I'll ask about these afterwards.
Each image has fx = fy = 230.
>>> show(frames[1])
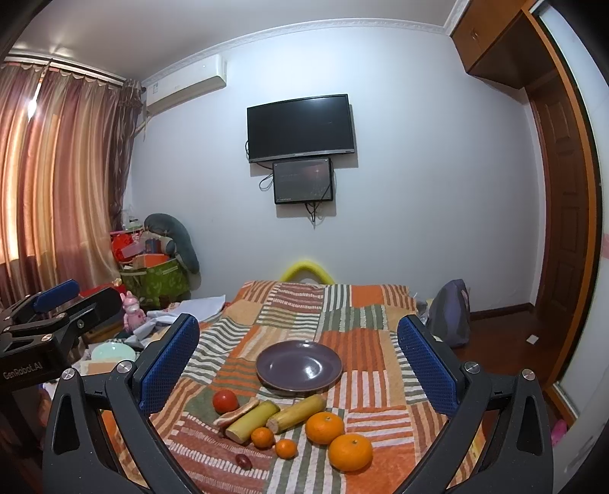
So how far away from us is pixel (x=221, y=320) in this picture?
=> Estimated at 0.68 metres.
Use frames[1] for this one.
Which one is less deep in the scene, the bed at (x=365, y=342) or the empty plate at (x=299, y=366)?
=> The empty plate is closest.
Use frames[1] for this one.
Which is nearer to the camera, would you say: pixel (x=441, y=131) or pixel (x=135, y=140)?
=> That would be pixel (x=441, y=131).
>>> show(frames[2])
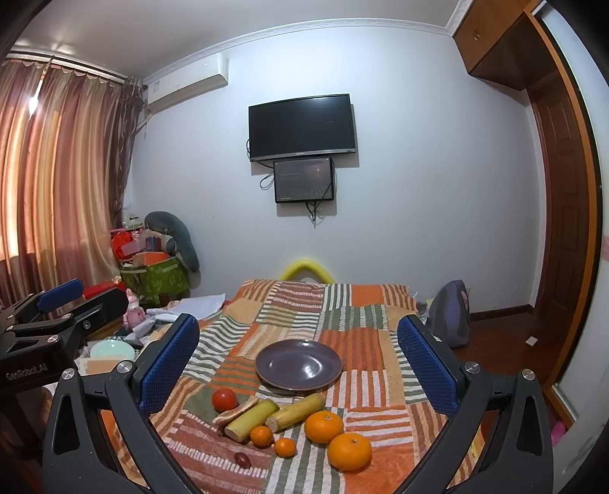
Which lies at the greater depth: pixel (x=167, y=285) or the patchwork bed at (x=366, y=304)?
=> Pixel (x=167, y=285) is further.
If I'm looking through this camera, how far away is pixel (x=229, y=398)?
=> Approximately 0.36 metres.
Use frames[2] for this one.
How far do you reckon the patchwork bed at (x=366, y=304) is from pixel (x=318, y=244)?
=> I get 0.91 metres.
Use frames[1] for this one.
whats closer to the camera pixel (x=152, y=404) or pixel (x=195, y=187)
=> Pixel (x=152, y=404) sits closer.
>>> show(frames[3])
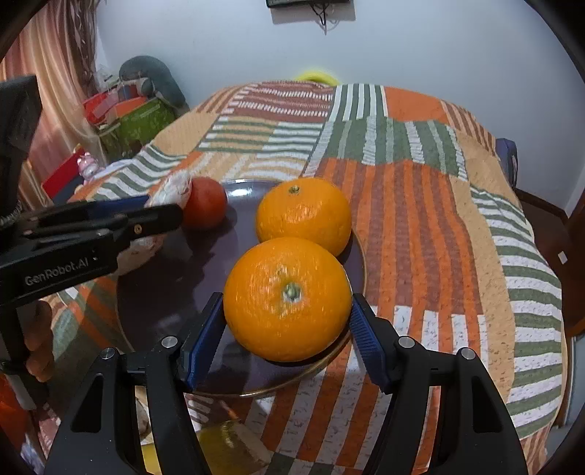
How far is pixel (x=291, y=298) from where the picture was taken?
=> Somewhere near 0.09 metres.
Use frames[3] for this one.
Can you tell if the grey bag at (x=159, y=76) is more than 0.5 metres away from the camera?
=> yes
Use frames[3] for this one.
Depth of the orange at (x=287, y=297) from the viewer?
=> I'd estimate 0.09 metres.
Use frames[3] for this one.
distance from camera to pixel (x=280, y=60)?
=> Maybe 0.91 metres.
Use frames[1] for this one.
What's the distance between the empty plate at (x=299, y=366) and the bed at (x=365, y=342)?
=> Around 0.20 metres, point to point.
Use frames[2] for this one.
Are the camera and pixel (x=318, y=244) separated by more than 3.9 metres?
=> no
